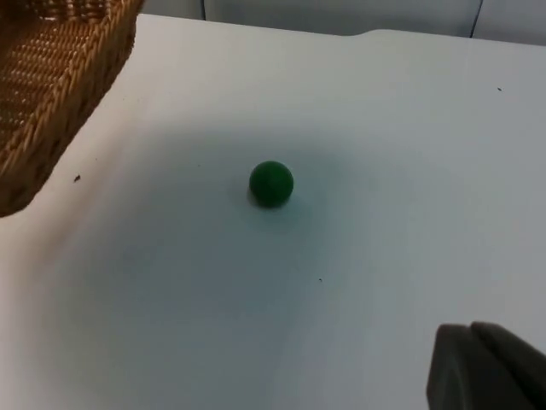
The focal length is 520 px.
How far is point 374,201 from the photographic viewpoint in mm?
517

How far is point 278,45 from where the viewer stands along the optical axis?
0.71m

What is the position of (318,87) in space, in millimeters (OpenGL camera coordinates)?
(58, 164, -647)

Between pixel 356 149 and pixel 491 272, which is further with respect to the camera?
pixel 356 149

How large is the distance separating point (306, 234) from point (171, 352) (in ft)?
0.54

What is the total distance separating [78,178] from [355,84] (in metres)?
0.35

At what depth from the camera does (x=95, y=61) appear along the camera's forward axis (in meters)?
0.38

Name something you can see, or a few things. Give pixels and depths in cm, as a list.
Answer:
- ball (270, 183): 48.6 cm

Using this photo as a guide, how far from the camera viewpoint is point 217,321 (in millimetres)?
430

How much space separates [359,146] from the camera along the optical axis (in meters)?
0.57

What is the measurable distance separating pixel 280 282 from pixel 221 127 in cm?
22.5

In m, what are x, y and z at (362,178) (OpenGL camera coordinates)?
(0.093, 0.043, -0.539)

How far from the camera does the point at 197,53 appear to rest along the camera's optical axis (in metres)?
0.70

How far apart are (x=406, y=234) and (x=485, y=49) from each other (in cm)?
35.6

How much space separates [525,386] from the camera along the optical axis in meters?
0.09

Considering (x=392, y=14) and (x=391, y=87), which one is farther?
(x=392, y=14)

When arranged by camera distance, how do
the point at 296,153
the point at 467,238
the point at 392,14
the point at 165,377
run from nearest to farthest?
the point at 165,377, the point at 467,238, the point at 296,153, the point at 392,14

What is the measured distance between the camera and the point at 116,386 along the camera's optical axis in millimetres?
395
